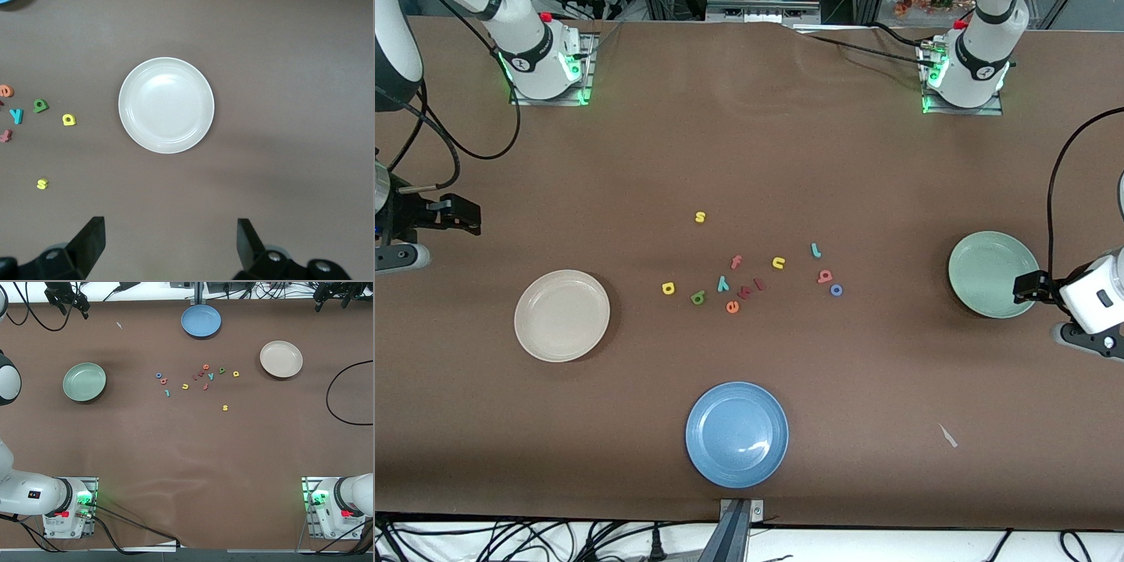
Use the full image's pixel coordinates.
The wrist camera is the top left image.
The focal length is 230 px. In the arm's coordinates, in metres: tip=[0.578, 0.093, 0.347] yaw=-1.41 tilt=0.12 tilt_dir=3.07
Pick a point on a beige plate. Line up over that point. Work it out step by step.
Beige plate: at (166, 105)
Where the gripper would land: (186, 131)
Gap right in the picture: about -0.040 m
Gap up in the picture: about 0.058 m
Picture right, in the arm's axes = (cos(yaw), sin(yaw)) = (cos(-1.41), sin(-1.41)) = (0.160, -0.987)
Picture up, in the arm's axes = (-sin(yaw), cos(yaw)) = (0.987, 0.160)
Move = gap right * picture right + gap up * picture up = -0.040 * (0.160, -0.987) + 0.058 * (0.987, 0.160) = (0.051, 0.049) m
Goal = tip + move = (0.578, 0.093) + (0.051, 0.049) = (0.629, 0.142) m
Length of the move = sqrt(0.051^2 + 0.049^2) = 0.071 m
Lined up already (within 0.02 m)? 0.071 >= 0.02, so no
